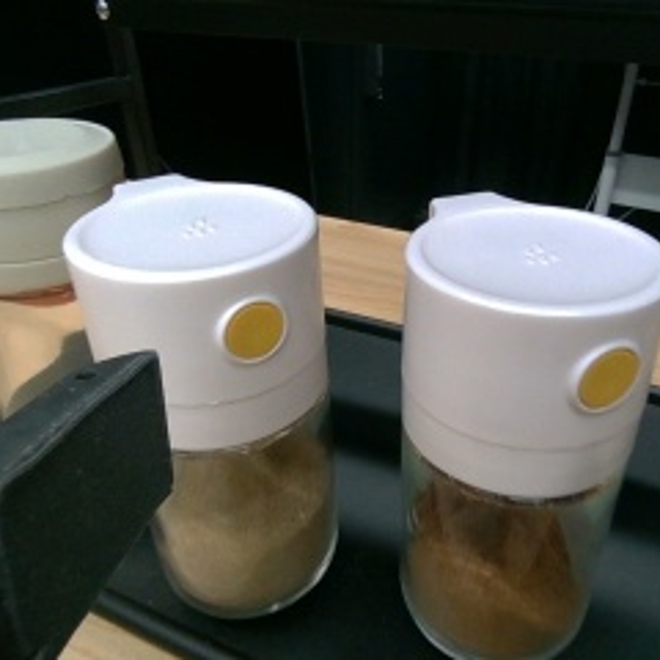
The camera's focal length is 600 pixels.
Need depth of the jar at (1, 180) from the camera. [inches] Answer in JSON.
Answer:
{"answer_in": 6.1}
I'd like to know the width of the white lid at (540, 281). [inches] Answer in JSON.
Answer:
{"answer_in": 2.1}
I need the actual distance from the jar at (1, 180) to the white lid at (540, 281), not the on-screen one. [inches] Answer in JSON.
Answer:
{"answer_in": 5.5}
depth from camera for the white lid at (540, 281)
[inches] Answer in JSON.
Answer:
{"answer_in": 4.8}
